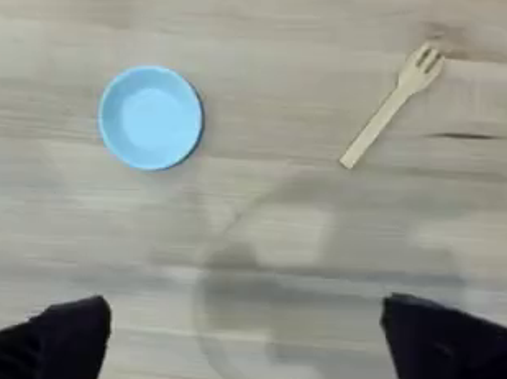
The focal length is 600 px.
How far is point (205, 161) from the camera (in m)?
0.47
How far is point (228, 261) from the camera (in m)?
0.48
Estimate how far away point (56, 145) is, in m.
0.47
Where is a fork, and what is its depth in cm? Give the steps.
Pixel: (422, 68)
Edges: (347, 149), (437, 51)
Apparent span = sqrt((437 - 347)^2 + (149 - 51)^2) = 133 px
Real span ≈ 10.1 cm
Depth = focal length * real span / apparent span = 600 * 10.1 / 133 = 45.6 cm
